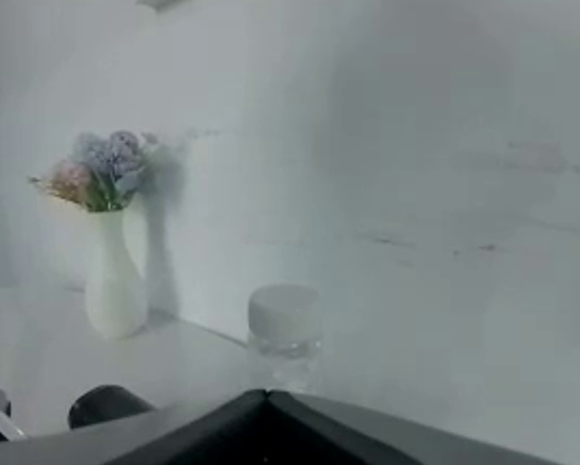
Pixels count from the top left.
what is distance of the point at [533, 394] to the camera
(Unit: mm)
roughly 313 millimeters
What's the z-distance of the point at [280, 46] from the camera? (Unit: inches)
roughly 15.4 inches
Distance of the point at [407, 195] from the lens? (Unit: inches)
roughly 13.9 inches
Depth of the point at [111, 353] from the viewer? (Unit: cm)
roughly 43.5 centimeters
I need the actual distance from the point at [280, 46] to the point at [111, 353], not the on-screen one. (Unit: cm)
roughly 49.6 centimeters
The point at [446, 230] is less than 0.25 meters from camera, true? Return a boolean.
false
